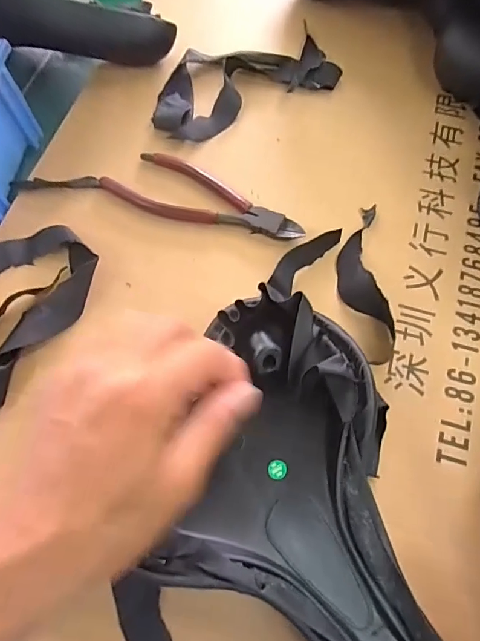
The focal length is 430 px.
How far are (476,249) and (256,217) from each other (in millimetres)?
174

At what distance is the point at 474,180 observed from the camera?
0.366 metres

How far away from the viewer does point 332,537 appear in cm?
23.2

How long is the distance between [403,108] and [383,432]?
0.297 meters

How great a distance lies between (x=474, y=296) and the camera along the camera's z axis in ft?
1.070

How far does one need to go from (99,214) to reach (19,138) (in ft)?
0.378

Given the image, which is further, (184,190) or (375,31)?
(375,31)

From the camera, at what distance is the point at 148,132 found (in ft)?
1.269

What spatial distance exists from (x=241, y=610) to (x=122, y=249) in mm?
263

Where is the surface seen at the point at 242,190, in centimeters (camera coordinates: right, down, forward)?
(0.2, -10.8, 36.3)

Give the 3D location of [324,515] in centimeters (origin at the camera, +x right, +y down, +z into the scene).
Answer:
(4.6, 10.5, 23.5)

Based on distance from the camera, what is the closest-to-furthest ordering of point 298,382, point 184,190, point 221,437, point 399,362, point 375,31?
point 221,437, point 298,382, point 399,362, point 184,190, point 375,31

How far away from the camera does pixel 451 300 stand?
32.4 cm

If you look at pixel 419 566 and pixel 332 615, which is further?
pixel 419 566

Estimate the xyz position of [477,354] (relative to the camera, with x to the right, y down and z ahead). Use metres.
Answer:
(0.169, 0.024, 0.308)

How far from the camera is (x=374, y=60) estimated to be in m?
0.425

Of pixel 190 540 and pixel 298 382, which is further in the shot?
pixel 298 382

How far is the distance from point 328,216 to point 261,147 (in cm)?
9.2

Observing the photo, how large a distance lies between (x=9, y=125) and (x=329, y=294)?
0.993ft

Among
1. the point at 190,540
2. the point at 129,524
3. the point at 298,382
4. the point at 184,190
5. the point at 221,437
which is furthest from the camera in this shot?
the point at 184,190

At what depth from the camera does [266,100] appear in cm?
40.2

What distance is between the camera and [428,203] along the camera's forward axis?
358 millimetres

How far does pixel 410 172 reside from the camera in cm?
37.1
